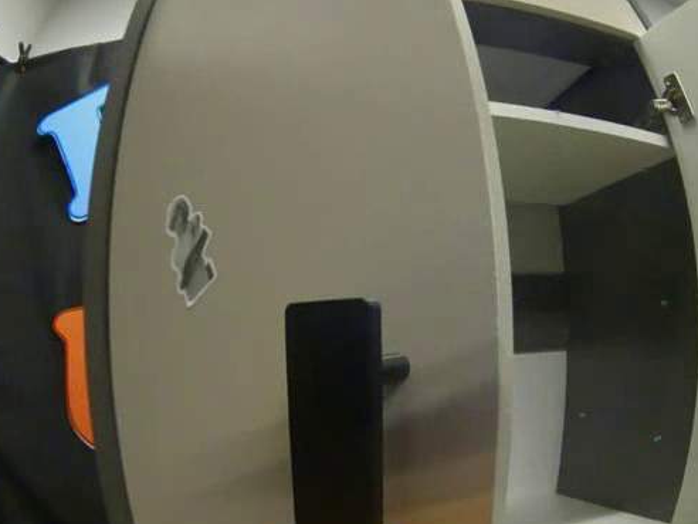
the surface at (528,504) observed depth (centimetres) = 49.6
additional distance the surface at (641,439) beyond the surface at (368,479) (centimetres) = 26.8
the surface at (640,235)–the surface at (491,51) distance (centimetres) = 27.5
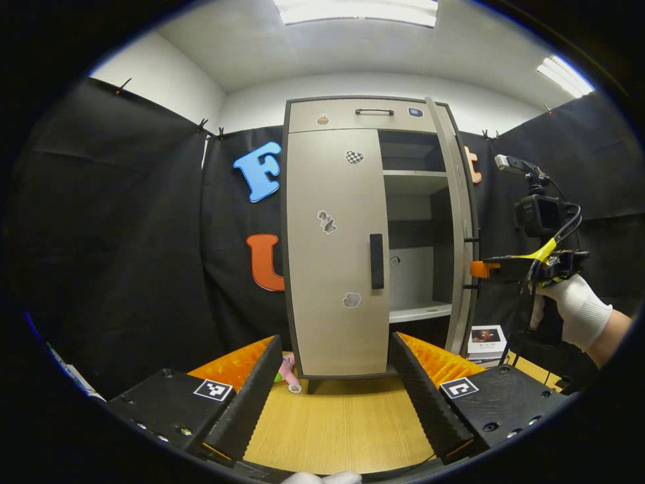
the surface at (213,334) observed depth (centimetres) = 90.0
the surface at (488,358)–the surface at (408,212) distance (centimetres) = 74.3
